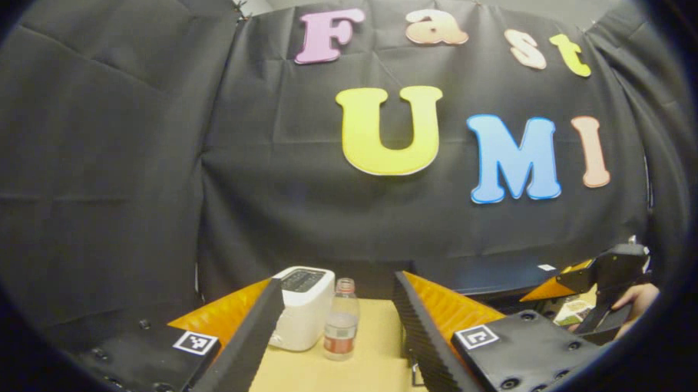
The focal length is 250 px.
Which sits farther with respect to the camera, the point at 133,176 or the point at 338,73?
the point at 338,73

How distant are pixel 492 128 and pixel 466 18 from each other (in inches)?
24.93

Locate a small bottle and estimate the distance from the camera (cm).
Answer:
(341,329), 41.3 cm

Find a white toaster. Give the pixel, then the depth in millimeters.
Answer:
(301, 306), 434 millimeters

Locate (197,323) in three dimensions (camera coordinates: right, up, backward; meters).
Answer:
(-0.066, -0.069, -0.083)

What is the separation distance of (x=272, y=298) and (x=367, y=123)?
749 mm

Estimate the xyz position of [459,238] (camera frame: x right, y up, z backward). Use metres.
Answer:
(0.347, -0.160, -0.710)

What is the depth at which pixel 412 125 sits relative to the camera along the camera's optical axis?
762mm

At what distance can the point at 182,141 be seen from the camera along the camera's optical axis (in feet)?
2.29

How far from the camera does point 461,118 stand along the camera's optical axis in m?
0.73

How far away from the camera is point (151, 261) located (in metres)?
0.56

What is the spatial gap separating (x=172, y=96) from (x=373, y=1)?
1.04 metres

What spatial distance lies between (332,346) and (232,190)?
2.230 feet

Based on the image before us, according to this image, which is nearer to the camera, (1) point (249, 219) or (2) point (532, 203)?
(2) point (532, 203)

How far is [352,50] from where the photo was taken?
2.718 feet

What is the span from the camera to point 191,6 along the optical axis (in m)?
0.55

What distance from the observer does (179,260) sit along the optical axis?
0.68m

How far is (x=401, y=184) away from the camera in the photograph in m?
0.76

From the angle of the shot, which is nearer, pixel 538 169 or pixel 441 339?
pixel 441 339
